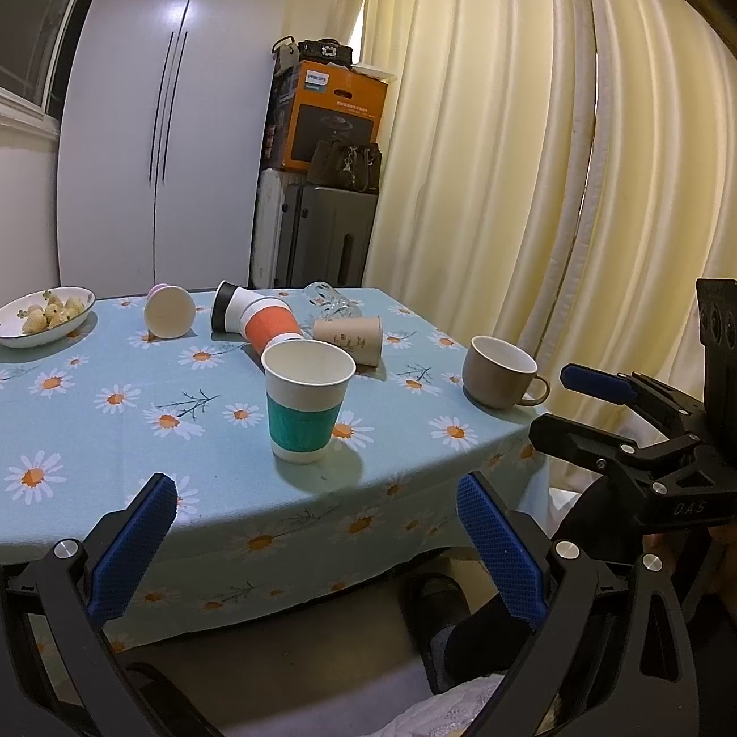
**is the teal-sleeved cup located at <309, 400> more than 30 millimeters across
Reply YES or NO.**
YES.

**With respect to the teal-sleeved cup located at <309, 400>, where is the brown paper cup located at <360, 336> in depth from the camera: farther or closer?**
Farther.

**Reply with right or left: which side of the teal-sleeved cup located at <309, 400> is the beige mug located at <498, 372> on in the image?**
Right.

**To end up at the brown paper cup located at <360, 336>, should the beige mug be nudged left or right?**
Left.

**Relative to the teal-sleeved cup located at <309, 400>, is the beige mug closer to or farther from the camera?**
Farther.

